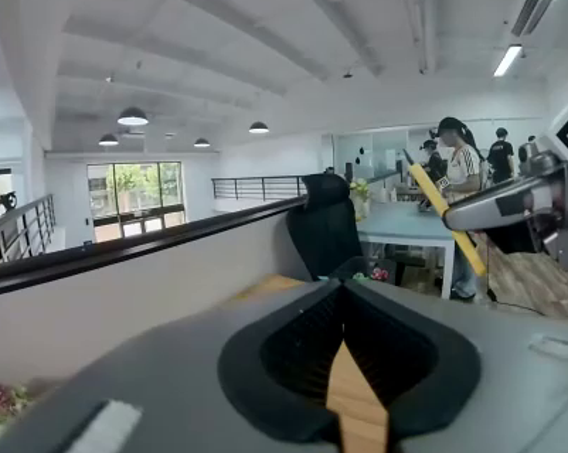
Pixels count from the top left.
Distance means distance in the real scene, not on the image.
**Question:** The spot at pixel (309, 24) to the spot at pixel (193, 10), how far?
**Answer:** Approx. 1.97 metres

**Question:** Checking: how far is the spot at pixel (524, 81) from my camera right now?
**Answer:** Approx. 2.04 metres

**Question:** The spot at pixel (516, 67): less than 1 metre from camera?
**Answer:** No

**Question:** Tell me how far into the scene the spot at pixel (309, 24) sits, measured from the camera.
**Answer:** Approx. 2.72 metres

